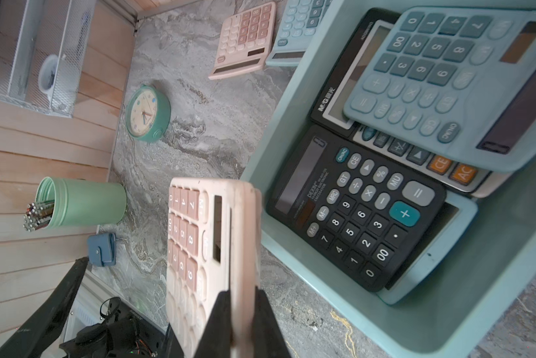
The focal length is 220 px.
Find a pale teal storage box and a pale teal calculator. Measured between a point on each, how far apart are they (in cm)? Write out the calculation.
Pale teal storage box: pixel (430, 329), depth ≈ 17.5 cm
Pale teal calculator: pixel (462, 82), depth ≈ 19.1 cm
Gap in the image plane ≈ 19.6 cm
Depth gap = 19.1 - 17.5 = 1.6 cm
Distance = √(gap in the image plane² + depth gap²) = √(19.6² + 1.6²) = 19.7 cm
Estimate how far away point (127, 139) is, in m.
0.61
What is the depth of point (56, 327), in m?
0.17
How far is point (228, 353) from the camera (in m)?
0.06
